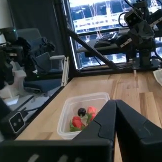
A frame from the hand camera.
the surface at 108,44 distance from viewpoint - 121 cm
lens-to-surface at 27,64 distance - 89 cm
camera depth of the surface at 160,63 - 73 cm
the surface at 38,11 distance from lens - 338 cm
the surface at 24,7 depth - 323 cm
